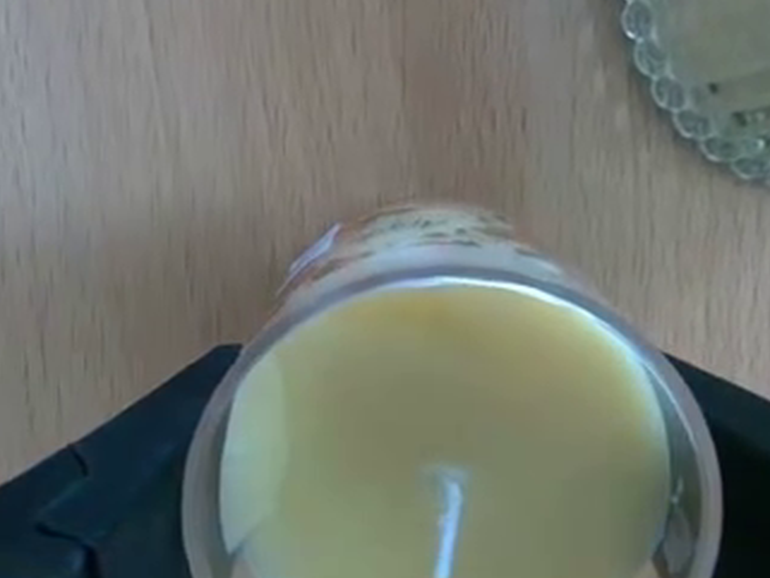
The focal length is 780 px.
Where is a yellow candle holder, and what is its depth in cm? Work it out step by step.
Pixel: (444, 456)
Endpoints: (190, 447), (713, 447)
Apparent size = 713 − 190 = 523 px
Physical size ≈ 5.4 cm
Depth = focal length × physical size ÷ apparent size = 780 × 5.4 ÷ 523 = 8.1 cm
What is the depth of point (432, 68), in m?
0.112
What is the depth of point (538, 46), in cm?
11.3
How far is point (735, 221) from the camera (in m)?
0.120
